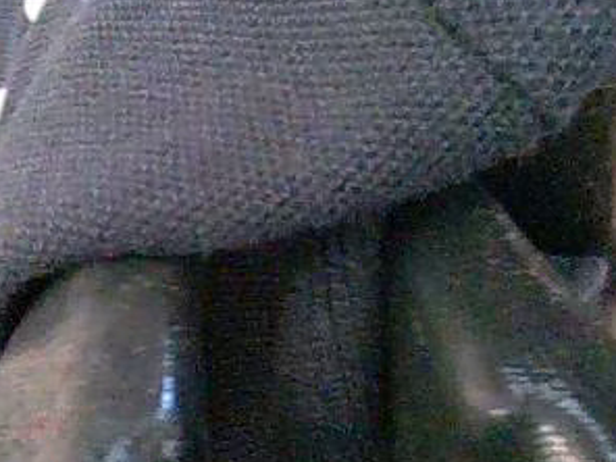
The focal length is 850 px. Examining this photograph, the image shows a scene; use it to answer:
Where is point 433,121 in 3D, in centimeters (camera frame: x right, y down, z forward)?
(0.9, -0.8, 6.5)

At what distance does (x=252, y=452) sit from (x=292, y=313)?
17 millimetres

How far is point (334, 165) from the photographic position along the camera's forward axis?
66 mm

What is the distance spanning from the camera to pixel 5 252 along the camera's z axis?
0.221ft

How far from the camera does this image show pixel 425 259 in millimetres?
69

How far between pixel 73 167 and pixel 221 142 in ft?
0.04

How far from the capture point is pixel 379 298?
0.240 ft

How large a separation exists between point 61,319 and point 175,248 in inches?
0.43

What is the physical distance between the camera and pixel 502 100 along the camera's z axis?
0.07 metres

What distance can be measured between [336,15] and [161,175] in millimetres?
19

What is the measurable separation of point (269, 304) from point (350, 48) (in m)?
0.02

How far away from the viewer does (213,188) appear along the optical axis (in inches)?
2.64

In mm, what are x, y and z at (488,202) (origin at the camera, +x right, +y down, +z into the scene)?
(15, -2, 74)

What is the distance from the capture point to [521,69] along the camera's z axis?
0.212ft

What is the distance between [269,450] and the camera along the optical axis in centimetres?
8.1

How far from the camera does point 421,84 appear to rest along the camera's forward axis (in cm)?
6.5

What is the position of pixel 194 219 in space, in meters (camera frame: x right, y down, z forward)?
(-0.009, -0.001, 0.067)

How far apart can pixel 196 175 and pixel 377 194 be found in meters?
0.01
